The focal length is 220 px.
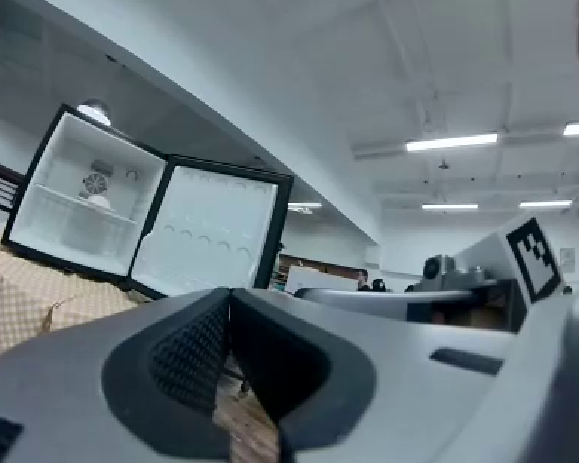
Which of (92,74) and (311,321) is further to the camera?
(92,74)

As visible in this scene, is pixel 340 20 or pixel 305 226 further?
pixel 305 226

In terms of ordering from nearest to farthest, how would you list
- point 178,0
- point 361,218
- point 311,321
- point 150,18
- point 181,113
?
point 311,321, point 150,18, point 178,0, point 181,113, point 361,218

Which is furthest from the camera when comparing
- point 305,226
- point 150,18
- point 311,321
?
point 305,226

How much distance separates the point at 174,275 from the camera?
0.592m

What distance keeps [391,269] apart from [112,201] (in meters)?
5.728

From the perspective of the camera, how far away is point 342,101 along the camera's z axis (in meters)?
2.979

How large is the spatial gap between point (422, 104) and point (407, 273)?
364.2 cm

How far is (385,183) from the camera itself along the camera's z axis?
4846mm

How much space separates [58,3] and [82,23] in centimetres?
25.5

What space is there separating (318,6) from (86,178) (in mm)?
2577

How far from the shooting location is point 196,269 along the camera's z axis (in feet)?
1.963

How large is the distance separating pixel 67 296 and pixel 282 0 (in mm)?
2789

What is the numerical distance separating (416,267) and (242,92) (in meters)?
5.130

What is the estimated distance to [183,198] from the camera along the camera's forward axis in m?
0.627

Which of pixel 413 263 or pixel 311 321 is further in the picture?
pixel 413 263

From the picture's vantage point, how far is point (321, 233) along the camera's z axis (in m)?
5.324

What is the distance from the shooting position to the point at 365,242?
5742 millimetres

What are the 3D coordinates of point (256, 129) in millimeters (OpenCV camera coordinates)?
(-311, -1052, 2162)

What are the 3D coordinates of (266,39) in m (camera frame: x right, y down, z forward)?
(-0.130, -2.204, 2.029)

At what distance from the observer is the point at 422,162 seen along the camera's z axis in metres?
3.849

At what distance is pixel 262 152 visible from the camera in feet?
7.829

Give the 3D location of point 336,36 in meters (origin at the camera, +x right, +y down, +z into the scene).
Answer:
(0.669, -2.086, 1.980)
